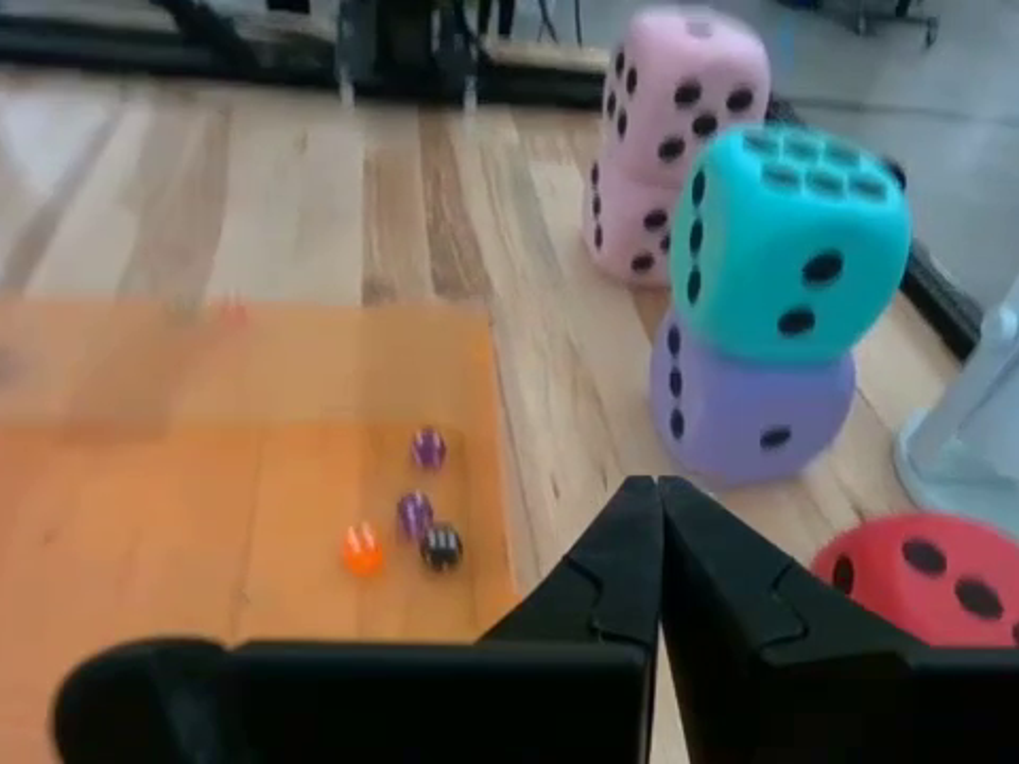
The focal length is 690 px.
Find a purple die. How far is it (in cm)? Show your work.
Pixel: (748, 417)
Edge pixels: (650, 388), (834, 432)
Size in the image = sqrt((834 - 650)**2 + (432 - 388)**2) = 189 px
Actual size ~ 9.7 cm
Distance from the camera = focal length * actual size / size in the image = 690 * 9.7 / 189 = 35.4 cm
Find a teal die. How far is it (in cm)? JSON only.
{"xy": [790, 232], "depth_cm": 26.5}
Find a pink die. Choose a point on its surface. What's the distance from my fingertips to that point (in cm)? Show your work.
Where the fingertips would meet: at (658, 504), depth ~ 10.9 cm
Pink die: at (625, 215), depth ~ 44.6 cm
Ahead = object depth - fingertip depth = 44.6 - 10.9 = 33.7 cm
Right of the fingertips ~ 1.1 cm
Down from the fingertips ~ -12.9 cm
Distance = sqrt(ahead**2 + right**2 + down**2) = sqrt(33.7**2 + 1.1**2 + (-12.9)**2) = 36.1 cm
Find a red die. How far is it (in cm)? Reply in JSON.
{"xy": [922, 565], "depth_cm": 24.9}
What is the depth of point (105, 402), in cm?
32.3
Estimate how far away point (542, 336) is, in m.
0.429
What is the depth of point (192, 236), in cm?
43.9
